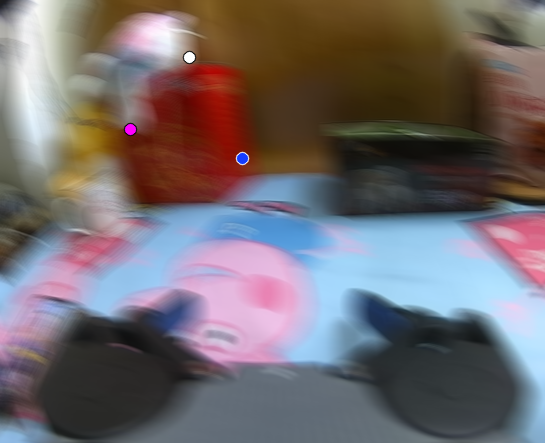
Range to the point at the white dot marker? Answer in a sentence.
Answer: The camera's distance to the point at the white dot marker comes out to 36.2 cm.
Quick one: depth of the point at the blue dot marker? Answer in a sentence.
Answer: The camera is separated from the point at the blue dot marker by 37.1 cm.
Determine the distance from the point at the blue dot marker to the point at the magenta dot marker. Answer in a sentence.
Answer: As the crow flies, the point at the blue dot marker to the point at the magenta dot marker is 17.5 cm.
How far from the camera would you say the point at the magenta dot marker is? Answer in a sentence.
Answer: The z-distance from the camera to the point at the magenta dot marker is 29.7 cm.
